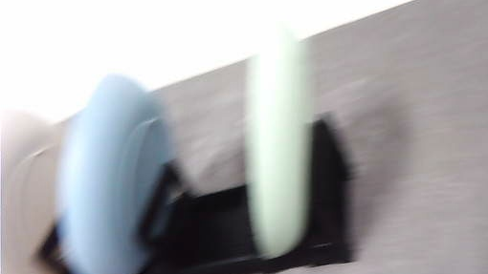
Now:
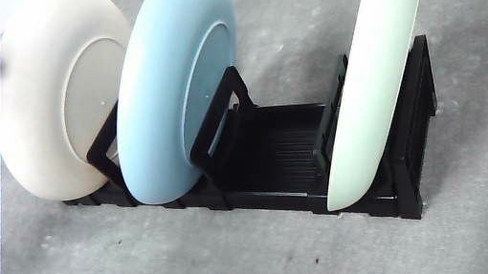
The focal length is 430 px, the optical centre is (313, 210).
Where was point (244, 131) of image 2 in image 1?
[188, 218]
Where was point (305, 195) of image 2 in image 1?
[248, 258]
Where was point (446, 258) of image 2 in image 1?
out of view
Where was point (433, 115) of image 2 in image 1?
[348, 179]
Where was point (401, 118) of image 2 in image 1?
[317, 173]
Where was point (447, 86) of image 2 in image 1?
[357, 156]
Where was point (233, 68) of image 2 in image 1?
[169, 164]
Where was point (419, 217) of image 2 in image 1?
[350, 259]
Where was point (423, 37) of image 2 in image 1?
[327, 114]
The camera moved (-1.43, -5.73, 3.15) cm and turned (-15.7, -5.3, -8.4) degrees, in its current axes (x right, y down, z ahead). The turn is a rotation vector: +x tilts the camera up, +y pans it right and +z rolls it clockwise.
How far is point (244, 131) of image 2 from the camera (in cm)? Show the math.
In image 1: (188, 218)
Lens distortion: small
Without the rotation = (188, 218) rotated by (15.7, 5.3, 8.4) degrees = (235, 83)
Parallax in y = 83 - 131 = -48 px
Pixels from centre = 83 - 210 = -127 px
Depth = (focal length * move down - pixels from centre * move ahead) / parallax = (430 * (-5.73) - (-127) * 3.15) / (-48) = (-2463.9 - (-400.05)) / (-48) = -2063.85 / (-48) = 43.0 cm
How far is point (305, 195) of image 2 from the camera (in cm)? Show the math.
In image 1: (248, 258)
Lens distortion: small
Without the rotation = (248, 258) rotated by (15.7, 5.3, 8.4) degrees = (290, 133)
Parallax in y = 133 - 195 = -62 px
Pixels from centre = 133 - 210 = -77 px
Depth = (focal length * move down - pixels from centre * move ahead) / parallax = (430 * (-5.73) - (-77) * 3.15) / (-62) = (-2463.9 - (-242.55)) / (-62) = -2221.35 / (-62) = 35.8 cm
